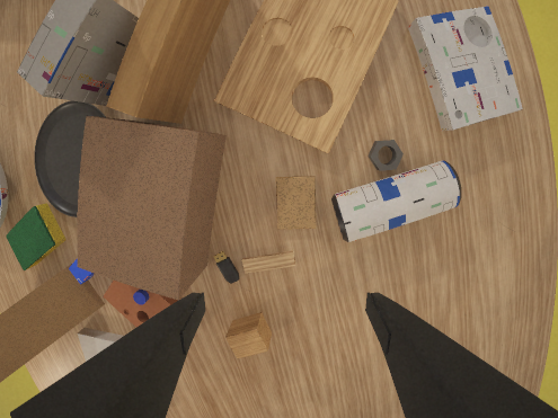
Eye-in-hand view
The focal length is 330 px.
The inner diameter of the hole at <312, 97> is 4.4 centimetres.
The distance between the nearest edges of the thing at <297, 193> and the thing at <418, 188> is 1.8 centimetres.
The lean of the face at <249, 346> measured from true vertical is 90°.
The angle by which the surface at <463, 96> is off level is 0°.
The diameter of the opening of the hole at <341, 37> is 2.8 centimetres.
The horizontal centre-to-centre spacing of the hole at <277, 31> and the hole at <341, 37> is 7.0 centimetres.
